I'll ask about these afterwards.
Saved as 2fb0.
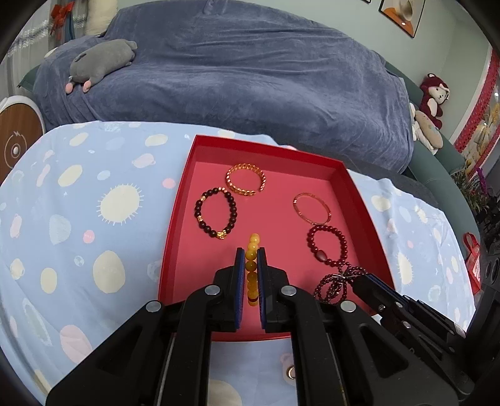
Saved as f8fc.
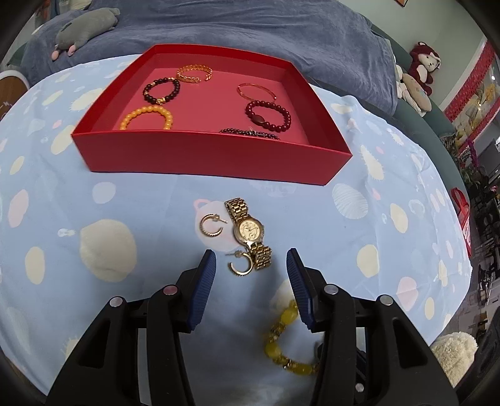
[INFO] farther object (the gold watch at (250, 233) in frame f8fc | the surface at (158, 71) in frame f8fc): surface at (158, 71) in frame f8fc
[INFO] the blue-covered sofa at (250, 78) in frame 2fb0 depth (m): 0.769
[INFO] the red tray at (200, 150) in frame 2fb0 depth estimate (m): 0.266
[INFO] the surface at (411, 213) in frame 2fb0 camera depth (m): 0.345
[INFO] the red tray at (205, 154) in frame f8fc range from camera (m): 0.138
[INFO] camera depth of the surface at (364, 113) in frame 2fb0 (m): 0.864
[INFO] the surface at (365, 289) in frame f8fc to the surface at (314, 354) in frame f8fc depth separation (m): 0.037
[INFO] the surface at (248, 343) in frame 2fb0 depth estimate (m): 0.148
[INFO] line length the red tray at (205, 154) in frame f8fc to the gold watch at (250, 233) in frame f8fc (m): 0.068
